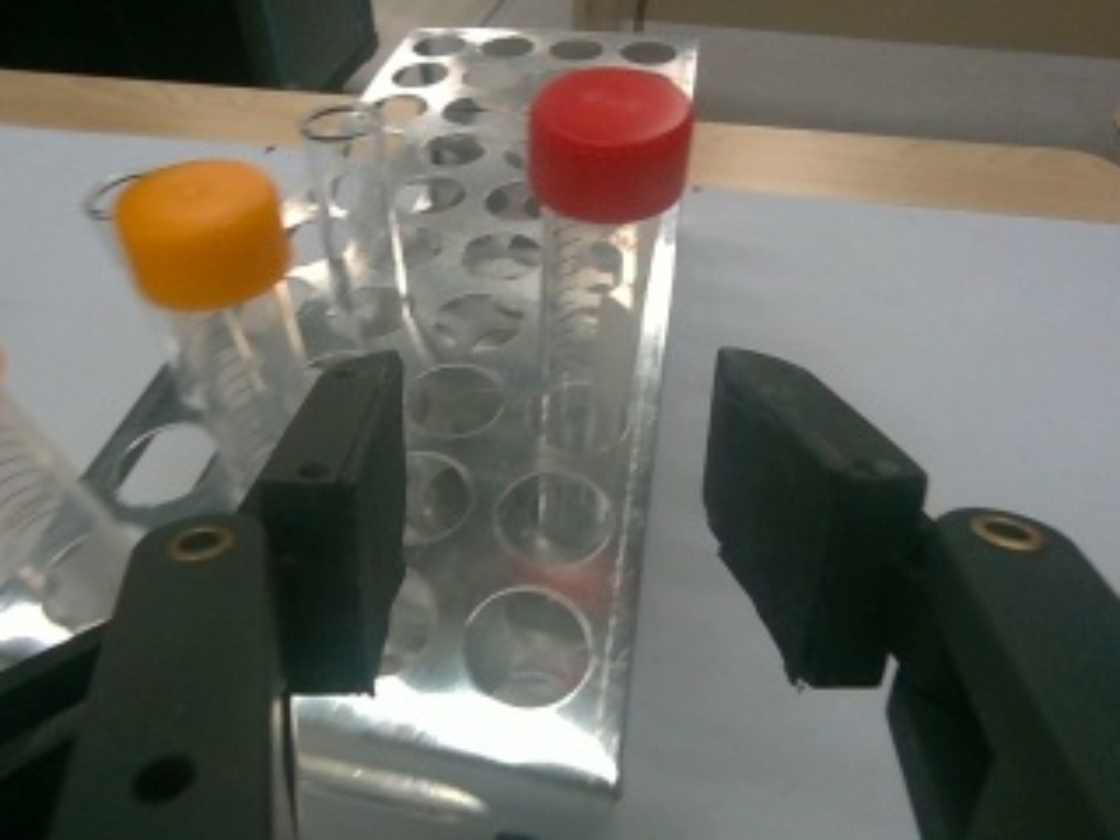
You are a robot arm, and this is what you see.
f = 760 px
**What width must the gripper clear to close on the red cap @ (610, 113)? In centimeters, please. Round it. Digits only.**
2

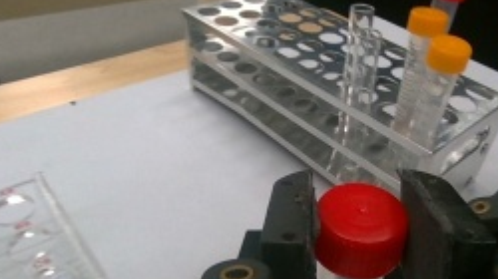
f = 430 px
**What width must the gripper clear to close on the orange cap @ (449, 52)? In centimeters, please. Round it. Digits only.**
2

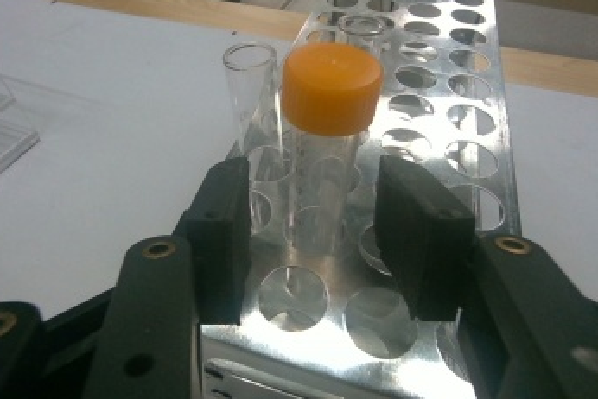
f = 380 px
**What width must the gripper clear to close on the orange-capped tube @ (334, 73)? In centimeters, please. Round it. Digits only.**
2

